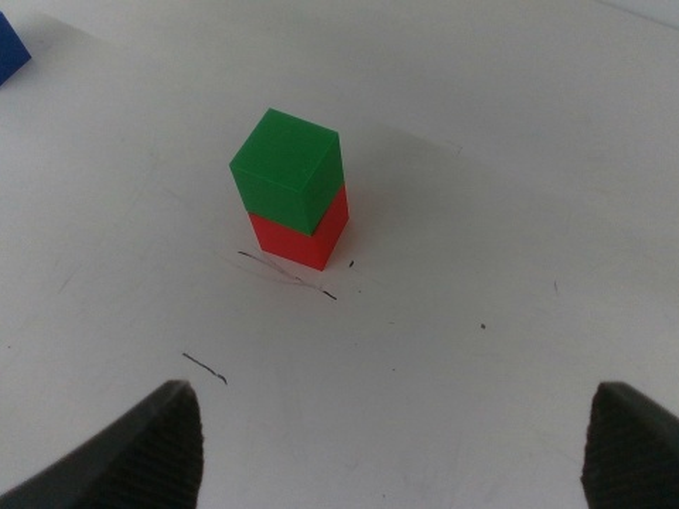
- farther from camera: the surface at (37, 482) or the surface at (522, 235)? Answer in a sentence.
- Out of the surface at (37, 482) and the surface at (522, 235), the one further from the camera is the surface at (522, 235).
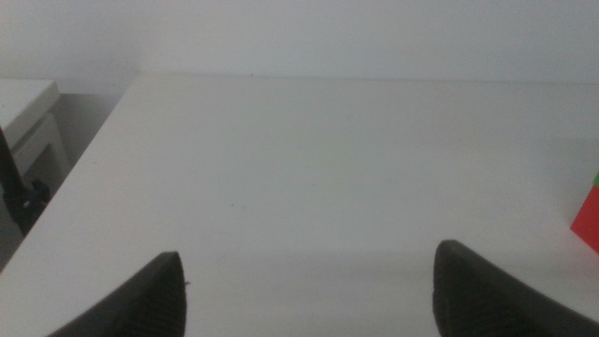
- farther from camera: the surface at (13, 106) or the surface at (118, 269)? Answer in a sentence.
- Out of the surface at (13, 106) and the surface at (118, 269), the one further from the camera is the surface at (13, 106).
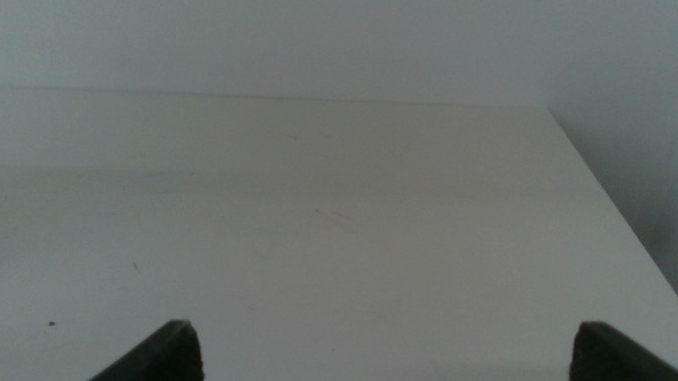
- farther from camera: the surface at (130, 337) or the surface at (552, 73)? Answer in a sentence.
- Out of the surface at (130, 337) and the surface at (552, 73), the one further from the camera is the surface at (552, 73).
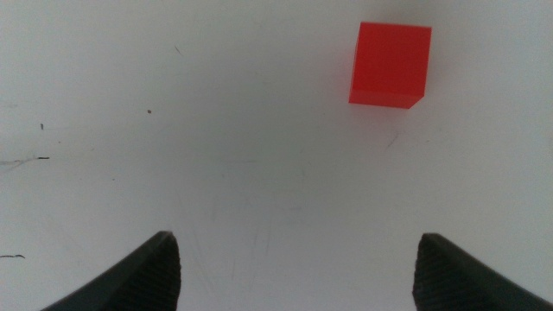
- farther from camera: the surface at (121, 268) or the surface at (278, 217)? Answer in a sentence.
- Out of the surface at (121, 268) and the surface at (278, 217), the one further from the camera is the surface at (278, 217).
